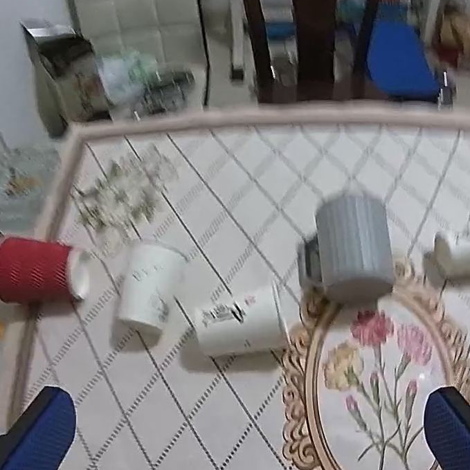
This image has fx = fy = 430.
Suppose the white paper cup located at [249, 322] is moved to where the grey cup located at [345, 262] now sits. Which way does it go in the image, left or right?
Answer: right
Sweeping your eyes across the image from right to left, which do you reach first, the grey cup located at [345, 262] or the white paper cup located at [249, 322]?
Answer: the grey cup
If the photo were mistakenly rotated 180 degrees and then flipped left-to-right, which side of centre would the red cup located at [30, 268] be on, left or right?
Answer: left
